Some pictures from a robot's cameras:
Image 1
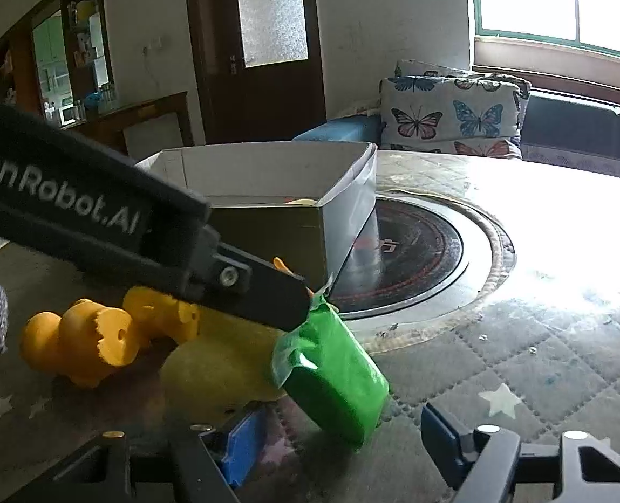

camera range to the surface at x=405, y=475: 0.150m
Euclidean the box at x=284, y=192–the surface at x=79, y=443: 0.350m
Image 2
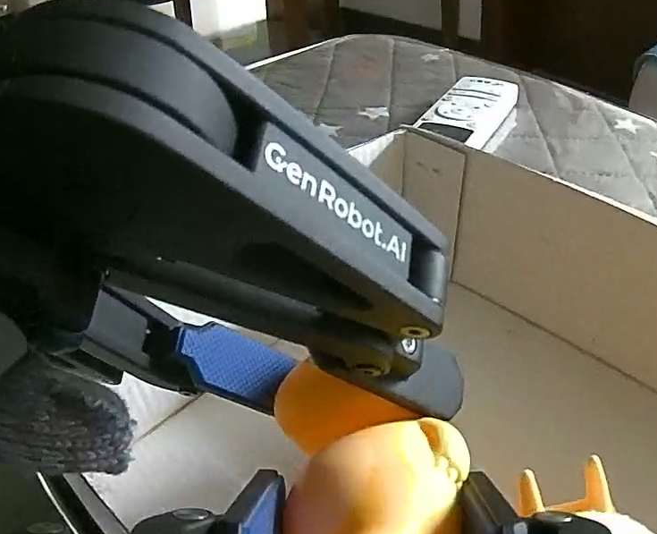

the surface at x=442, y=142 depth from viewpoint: 0.261m
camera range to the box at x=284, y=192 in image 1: 0.470m
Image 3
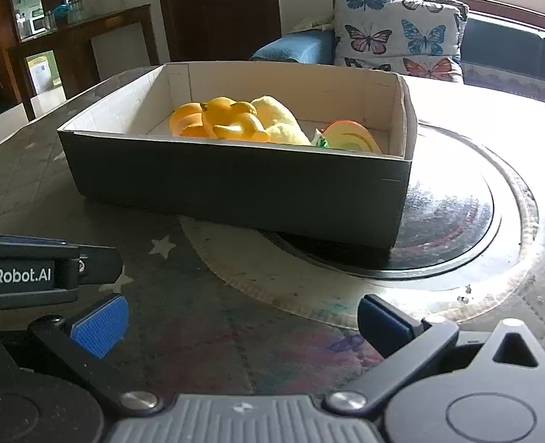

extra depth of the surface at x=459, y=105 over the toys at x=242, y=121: 0.201m
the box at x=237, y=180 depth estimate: 0.233m
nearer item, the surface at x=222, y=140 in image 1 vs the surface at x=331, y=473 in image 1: the surface at x=331, y=473 in image 1
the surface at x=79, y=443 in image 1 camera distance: 0.184m
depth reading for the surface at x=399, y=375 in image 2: 0.159m
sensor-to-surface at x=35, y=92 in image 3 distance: 3.454m
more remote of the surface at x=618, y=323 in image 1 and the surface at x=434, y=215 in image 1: the surface at x=434, y=215 in image 1
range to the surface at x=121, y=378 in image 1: 0.231m
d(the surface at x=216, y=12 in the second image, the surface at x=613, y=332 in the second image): 3.882m
